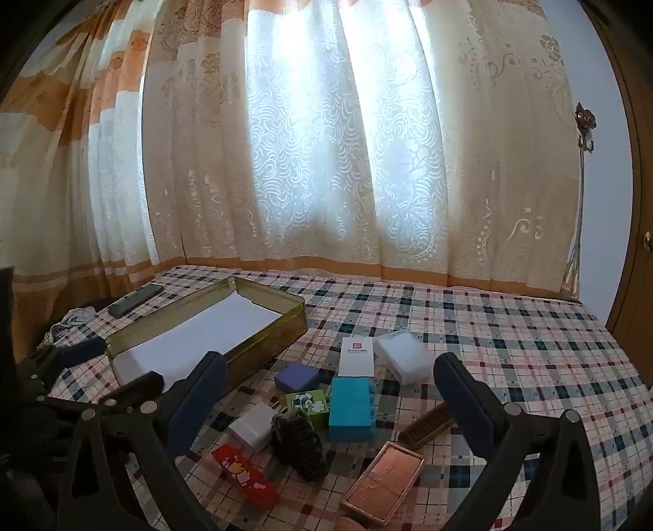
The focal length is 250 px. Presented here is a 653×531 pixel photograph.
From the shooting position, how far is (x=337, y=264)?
570 millimetres

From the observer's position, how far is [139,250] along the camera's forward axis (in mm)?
704

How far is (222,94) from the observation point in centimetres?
42.7

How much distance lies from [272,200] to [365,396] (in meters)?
0.45

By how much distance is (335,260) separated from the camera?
56.9 centimetres

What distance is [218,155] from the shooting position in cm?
52.3

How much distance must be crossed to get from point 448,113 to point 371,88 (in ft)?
0.50

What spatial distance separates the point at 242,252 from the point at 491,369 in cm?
60.0

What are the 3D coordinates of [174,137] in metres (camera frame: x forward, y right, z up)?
(0.525, -0.442, 0.411)

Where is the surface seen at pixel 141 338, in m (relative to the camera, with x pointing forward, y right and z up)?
(0.320, -0.310, -0.094)

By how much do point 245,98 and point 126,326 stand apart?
52.1 centimetres

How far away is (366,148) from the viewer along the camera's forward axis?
1.405 ft

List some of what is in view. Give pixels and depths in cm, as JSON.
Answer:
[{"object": "open tin", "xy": [263, 334], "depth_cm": 30.0}, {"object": "worktop", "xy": [510, 347], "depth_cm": 30.1}, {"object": "white box", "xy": [356, 356], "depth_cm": 28.9}]

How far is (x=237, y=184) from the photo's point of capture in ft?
1.74

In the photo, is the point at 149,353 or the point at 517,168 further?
the point at 517,168

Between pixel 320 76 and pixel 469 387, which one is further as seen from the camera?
pixel 320 76

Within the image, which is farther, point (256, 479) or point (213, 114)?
point (213, 114)

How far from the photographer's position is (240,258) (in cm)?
63.6
